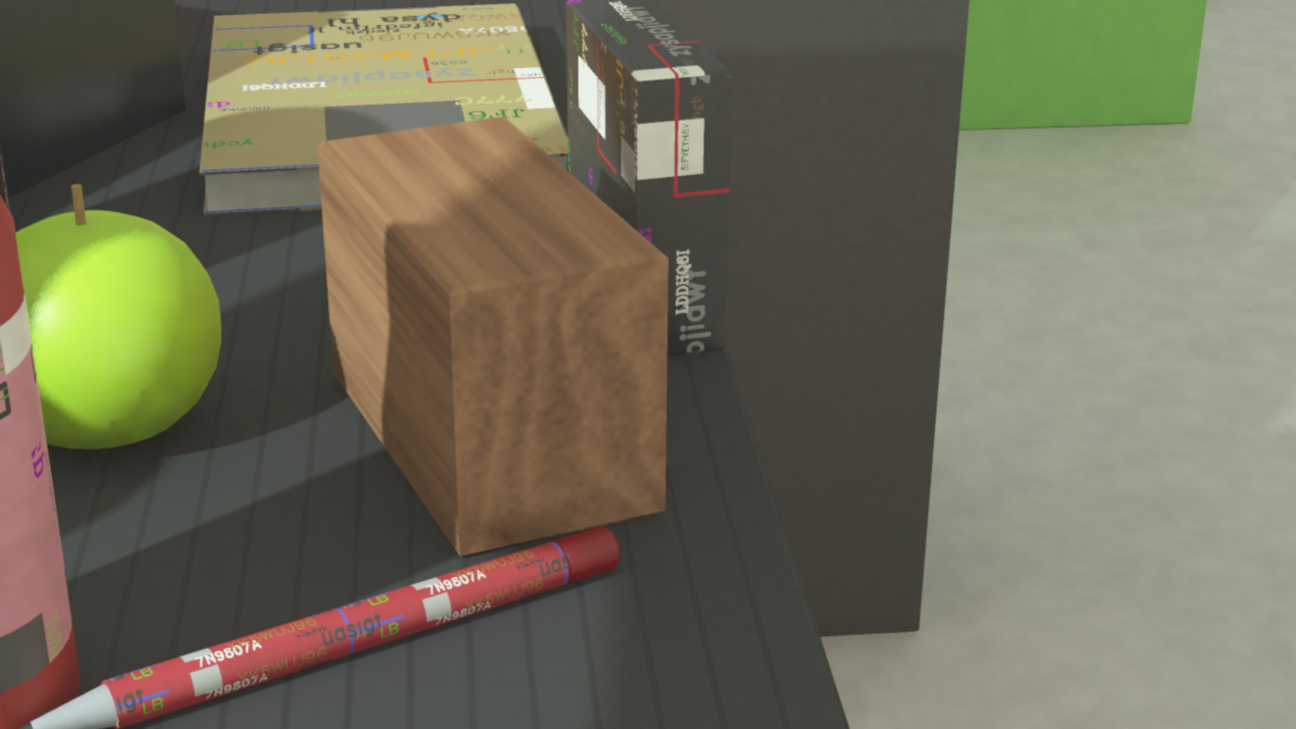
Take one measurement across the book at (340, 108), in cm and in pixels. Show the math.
Actual size ~ 12.5 cm
Edges: (204, 116), (552, 97)
Apparent size = sqrt((552 - 204)**2 + (116 - 97)**2) = 349 px
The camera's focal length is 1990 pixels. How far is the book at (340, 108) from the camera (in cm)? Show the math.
Distance = focal length * actual size / apparent size = 1990 * 12.5 / 349 = 71.3 cm
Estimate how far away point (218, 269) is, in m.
0.625
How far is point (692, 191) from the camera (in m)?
0.551
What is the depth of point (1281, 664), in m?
2.036
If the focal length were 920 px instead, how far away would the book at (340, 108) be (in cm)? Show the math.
Distance = focal length * actual size / apparent size = 920 * 12.5 / 349 = 33.0 cm
